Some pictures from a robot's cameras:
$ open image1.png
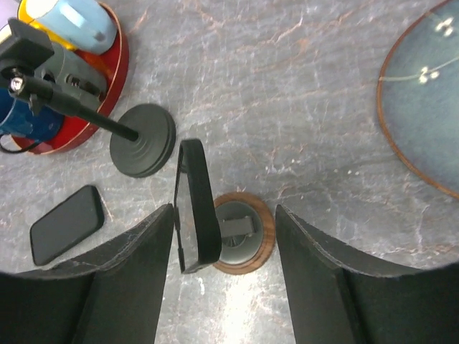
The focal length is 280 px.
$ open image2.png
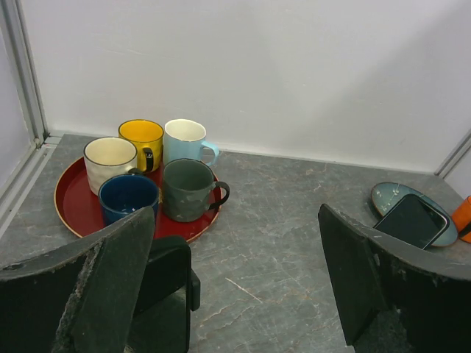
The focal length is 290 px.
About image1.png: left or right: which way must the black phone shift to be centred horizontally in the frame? Right.
